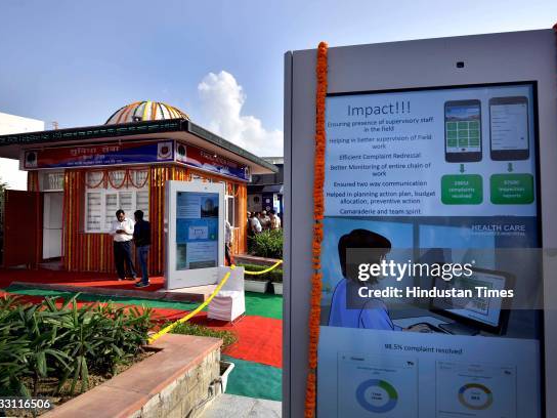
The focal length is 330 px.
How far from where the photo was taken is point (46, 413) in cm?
214

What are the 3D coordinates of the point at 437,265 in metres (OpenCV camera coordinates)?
(0.58, 0.21, 1.16)

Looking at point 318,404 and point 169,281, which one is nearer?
point 318,404

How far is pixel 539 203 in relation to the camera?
1.11 m

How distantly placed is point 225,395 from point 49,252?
406 inches

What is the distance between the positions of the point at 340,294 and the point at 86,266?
33.0 ft

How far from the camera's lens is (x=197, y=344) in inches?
132

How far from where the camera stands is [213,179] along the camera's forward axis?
11036mm

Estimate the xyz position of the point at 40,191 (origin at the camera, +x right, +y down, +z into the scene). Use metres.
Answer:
(-7.25, -0.55, 10.20)

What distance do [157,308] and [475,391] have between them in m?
5.99

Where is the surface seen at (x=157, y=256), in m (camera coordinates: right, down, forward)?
(-3.23, 1.27, 8.81)

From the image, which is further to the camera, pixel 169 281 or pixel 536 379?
pixel 169 281

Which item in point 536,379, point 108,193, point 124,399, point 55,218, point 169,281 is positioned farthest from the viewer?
point 55,218

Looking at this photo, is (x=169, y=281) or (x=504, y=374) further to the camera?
(x=169, y=281)

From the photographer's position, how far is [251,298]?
282 inches

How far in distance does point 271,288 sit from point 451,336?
6.74 m

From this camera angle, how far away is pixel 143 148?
28.7 ft

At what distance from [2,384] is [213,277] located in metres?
5.29

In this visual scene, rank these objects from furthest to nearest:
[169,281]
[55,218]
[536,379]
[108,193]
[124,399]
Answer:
[55,218], [108,193], [169,281], [124,399], [536,379]

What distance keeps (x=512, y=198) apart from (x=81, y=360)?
2.94 m

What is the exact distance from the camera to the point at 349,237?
123 cm

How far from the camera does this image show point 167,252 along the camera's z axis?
6.82m

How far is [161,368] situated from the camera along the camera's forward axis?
275 centimetres
